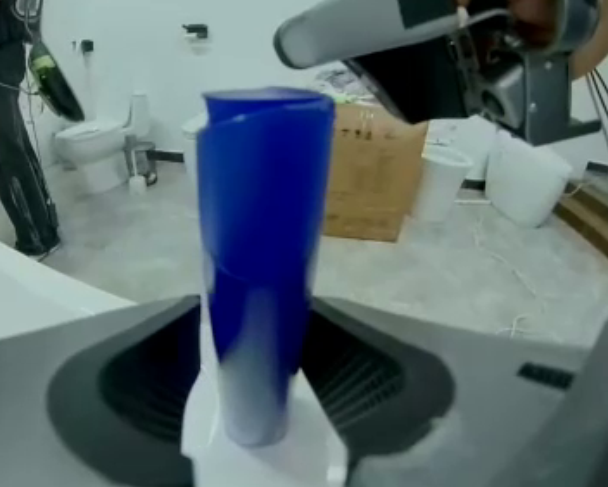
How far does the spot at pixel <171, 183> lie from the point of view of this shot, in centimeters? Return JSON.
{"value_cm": 157.1}
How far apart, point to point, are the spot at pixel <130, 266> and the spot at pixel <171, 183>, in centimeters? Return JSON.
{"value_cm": 81.2}
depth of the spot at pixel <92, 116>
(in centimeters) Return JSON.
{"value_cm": 162.8}
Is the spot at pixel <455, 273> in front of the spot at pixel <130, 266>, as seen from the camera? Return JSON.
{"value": false}
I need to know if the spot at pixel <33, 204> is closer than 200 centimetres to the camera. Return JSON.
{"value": true}
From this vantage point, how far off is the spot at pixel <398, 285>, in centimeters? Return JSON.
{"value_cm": 106.4}
